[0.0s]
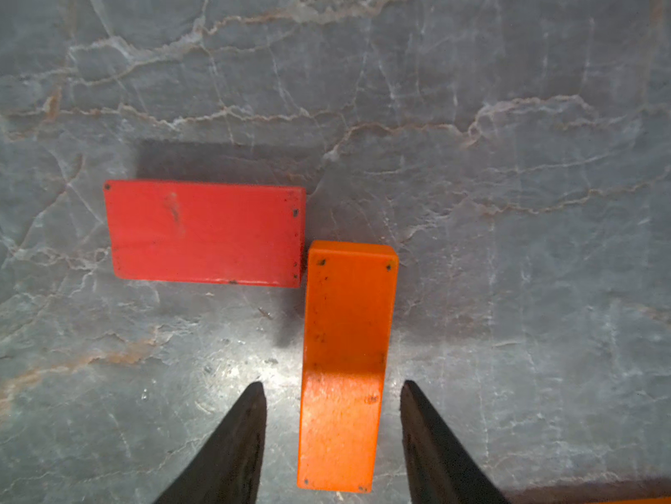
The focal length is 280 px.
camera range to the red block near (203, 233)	90 mm
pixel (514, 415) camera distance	120 mm
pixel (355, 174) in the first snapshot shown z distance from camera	97 mm
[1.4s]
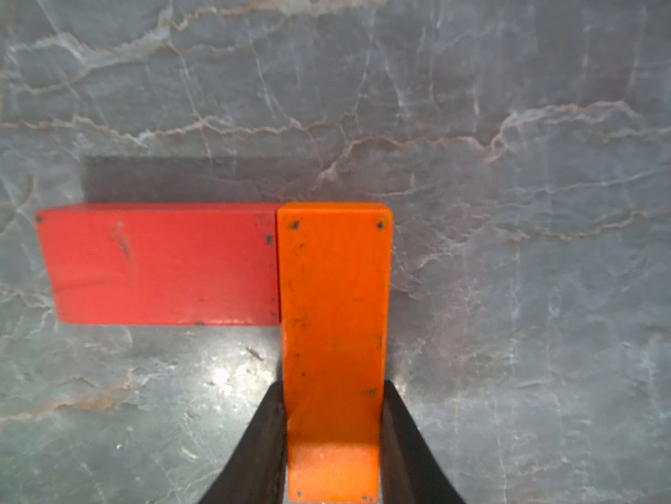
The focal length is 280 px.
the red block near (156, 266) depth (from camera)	72 mm
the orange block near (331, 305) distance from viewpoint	74 mm
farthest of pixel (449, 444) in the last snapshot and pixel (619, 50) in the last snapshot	pixel (449, 444) in the last snapshot
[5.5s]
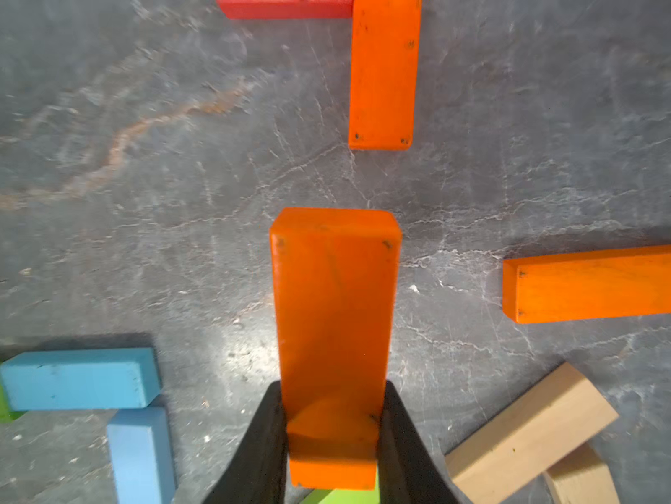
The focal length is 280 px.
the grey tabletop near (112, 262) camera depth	164 mm
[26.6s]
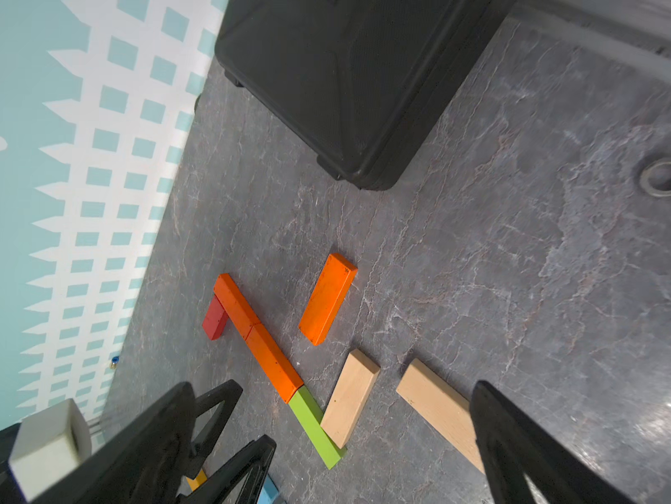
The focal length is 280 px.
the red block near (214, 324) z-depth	406 mm
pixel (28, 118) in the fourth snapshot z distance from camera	353 mm
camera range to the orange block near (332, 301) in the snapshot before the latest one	69 mm
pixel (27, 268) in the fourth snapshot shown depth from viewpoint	466 mm
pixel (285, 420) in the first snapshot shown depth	121 mm
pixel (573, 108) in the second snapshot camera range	77 mm
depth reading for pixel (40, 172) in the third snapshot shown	155 mm
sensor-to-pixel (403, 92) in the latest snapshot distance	178 mm
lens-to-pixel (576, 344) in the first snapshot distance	112 mm
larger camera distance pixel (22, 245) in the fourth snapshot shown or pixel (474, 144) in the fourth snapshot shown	pixel (22, 245) in the fourth snapshot shown
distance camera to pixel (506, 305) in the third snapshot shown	151 mm
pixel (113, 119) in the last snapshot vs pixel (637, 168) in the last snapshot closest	pixel (637, 168) in the last snapshot
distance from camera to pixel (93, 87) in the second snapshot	76 mm
